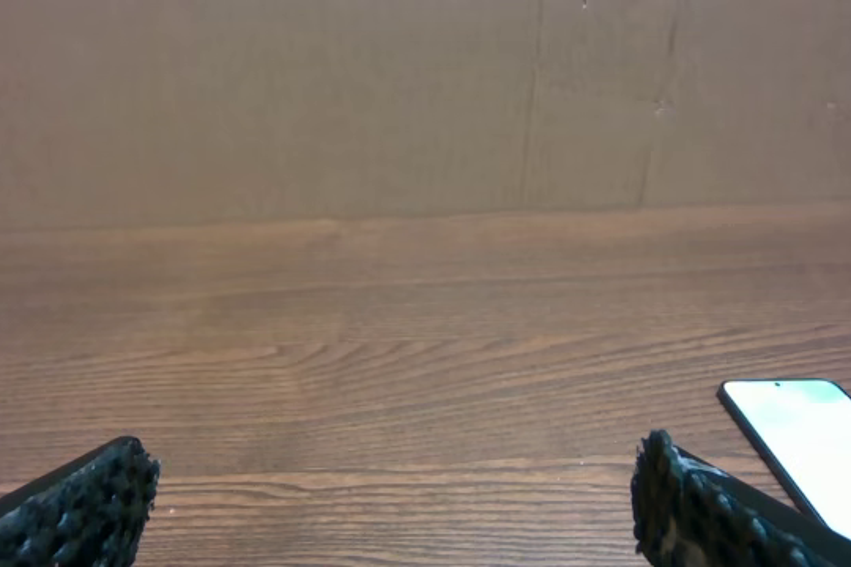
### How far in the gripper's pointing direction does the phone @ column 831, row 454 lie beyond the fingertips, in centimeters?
roughly 14.5 centimeters

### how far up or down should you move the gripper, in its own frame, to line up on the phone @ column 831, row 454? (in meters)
0.140 meters down

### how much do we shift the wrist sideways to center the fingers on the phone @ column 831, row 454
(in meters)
0.244 meters to the right

